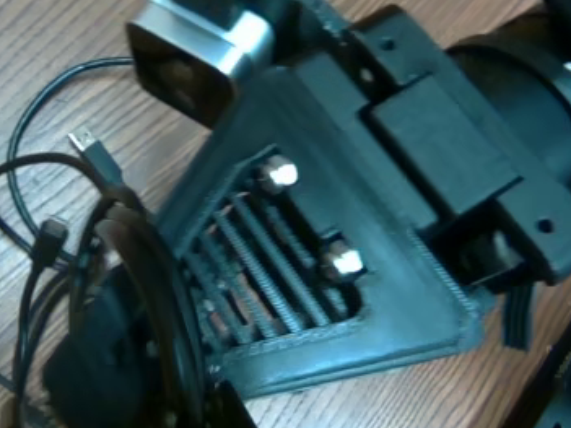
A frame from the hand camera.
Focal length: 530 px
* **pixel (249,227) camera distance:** 10 cm
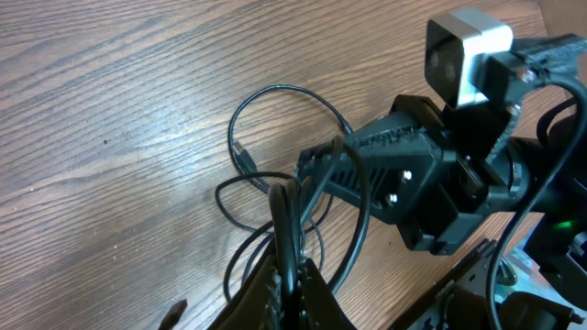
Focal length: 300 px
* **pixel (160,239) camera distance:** 31 cm
